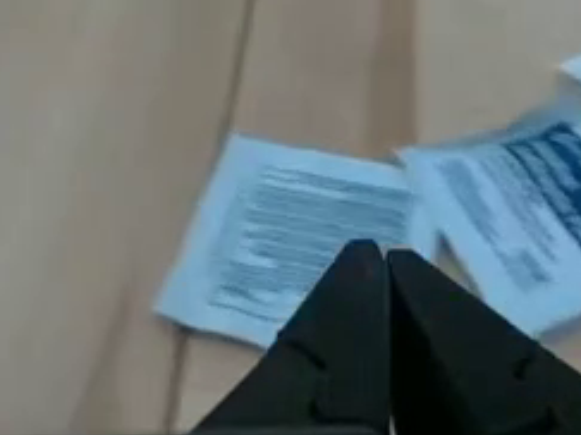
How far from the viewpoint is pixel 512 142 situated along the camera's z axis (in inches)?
6.99

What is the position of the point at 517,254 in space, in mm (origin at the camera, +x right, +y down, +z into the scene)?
(47, 8, 160)

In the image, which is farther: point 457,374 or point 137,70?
point 137,70

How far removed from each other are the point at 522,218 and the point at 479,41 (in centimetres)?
5.6

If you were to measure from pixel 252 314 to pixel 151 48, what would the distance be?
80 millimetres

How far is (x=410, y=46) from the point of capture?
19.7 cm

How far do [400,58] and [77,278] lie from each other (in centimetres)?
9.5

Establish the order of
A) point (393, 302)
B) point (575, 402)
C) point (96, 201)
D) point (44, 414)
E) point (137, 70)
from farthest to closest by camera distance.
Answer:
point (137, 70) → point (96, 201) → point (44, 414) → point (393, 302) → point (575, 402)

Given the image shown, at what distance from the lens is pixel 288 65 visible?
0.634 ft

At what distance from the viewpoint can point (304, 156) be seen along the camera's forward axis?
176 mm

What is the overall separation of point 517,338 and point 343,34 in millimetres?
136

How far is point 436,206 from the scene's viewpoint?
0.549 feet

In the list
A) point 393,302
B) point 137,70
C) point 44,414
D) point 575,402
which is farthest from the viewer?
point 137,70

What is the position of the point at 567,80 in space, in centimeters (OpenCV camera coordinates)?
(7.0, -3.5, 19.0)

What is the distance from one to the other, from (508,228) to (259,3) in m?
0.092

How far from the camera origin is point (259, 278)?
0.518 feet

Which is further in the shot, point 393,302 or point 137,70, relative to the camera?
point 137,70

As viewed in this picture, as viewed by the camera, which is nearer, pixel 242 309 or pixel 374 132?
pixel 242 309

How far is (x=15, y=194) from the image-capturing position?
6.74 inches

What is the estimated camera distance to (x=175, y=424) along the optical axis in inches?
5.62

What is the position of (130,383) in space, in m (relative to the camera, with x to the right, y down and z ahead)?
(-0.029, 0.030, 0.147)

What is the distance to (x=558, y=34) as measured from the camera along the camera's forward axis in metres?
0.199
